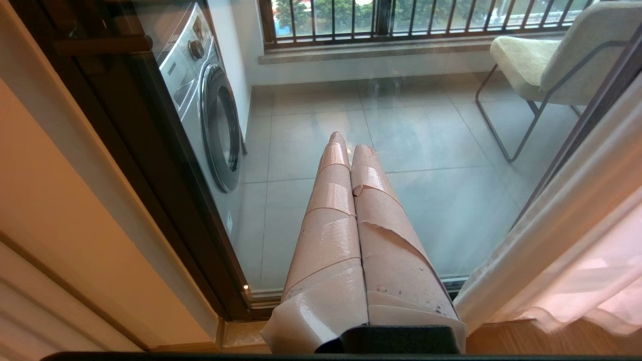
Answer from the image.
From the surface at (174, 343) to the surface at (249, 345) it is 24 centimetres.
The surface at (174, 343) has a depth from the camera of 102 centimetres.
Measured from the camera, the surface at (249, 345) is 107 centimetres away.
